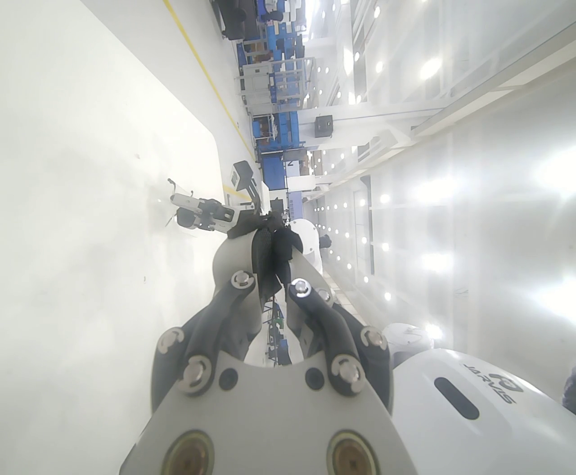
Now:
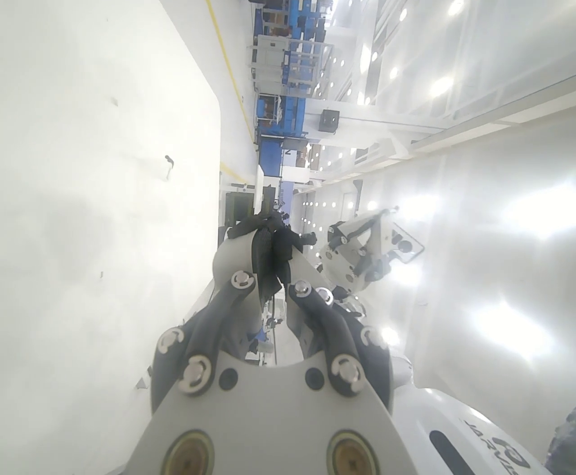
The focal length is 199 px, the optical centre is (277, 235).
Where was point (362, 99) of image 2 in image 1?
[353, 98]
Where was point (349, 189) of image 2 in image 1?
[358, 187]
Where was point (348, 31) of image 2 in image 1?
[326, 40]
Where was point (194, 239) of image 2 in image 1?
[207, 253]
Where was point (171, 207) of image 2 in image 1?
hidden
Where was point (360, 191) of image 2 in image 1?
[370, 187]
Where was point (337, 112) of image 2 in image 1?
[330, 116]
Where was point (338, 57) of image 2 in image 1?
[322, 66]
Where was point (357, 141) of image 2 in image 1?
[356, 139]
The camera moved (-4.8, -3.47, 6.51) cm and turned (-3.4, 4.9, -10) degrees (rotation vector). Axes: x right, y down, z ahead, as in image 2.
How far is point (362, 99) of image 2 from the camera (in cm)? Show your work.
Same point in image 1: (353, 98)
Lens distortion: small
Without the rotation = (353, 98) rotated by (3.4, -4.9, 10) degrees = (360, 99)
Disparity in x = 360 − 362 = -2 px, too small to triangulate
Depth ≈ 681.4 cm
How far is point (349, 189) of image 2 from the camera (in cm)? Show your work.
Same point in image 1: (358, 187)
Lens distortion: small
Without the rotation = (358, 187) rotated by (3.4, -4.9, 10) degrees = (348, 189)
Disparity in x = 348 − 349 = -1 px, too small to triangulate
Depth ≈ 838.7 cm
